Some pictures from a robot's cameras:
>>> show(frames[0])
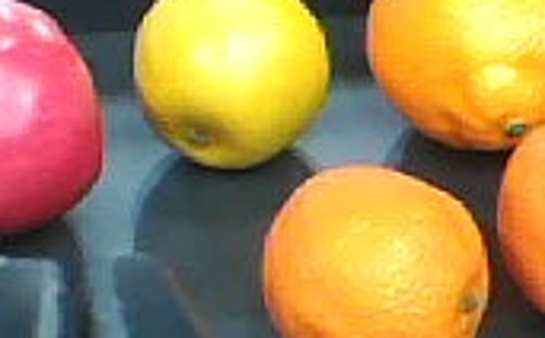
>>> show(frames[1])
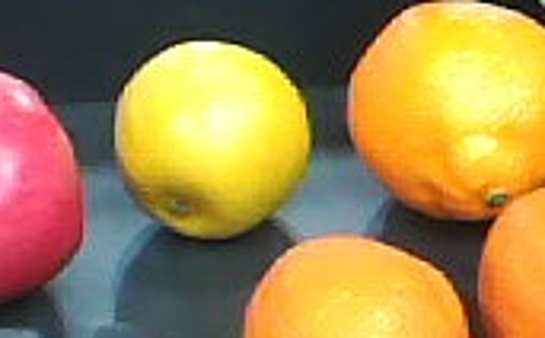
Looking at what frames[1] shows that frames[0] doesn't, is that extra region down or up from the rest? Up
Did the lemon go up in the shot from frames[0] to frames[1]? No
